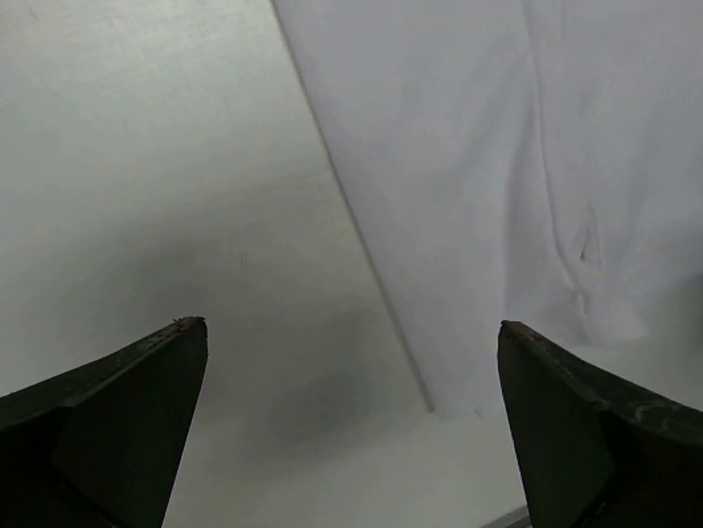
Please identify which of the spot at pixel (693, 40) and the spot at pixel (160, 283) is nearest the camera.
The spot at pixel (160, 283)
Please identify which of the spot at pixel (360, 120) and the spot at pixel (646, 428) is nearest the camera.
The spot at pixel (646, 428)
Please identify which of the spot at pixel (120, 115) and the spot at pixel (491, 188) is nearest the camera.
The spot at pixel (120, 115)
So how far away from us is the spot at pixel (105, 207) in this picture? Roughly is fine.
207 mm
Straight-line distance, the spot at pixel (120, 115) to the spot at pixel (693, 40)? Roughly is fine.
271 mm
How long would a straight line from the spot at pixel (160, 283) to the spot at pixel (491, 188) be? Roughly is fine.
156 mm
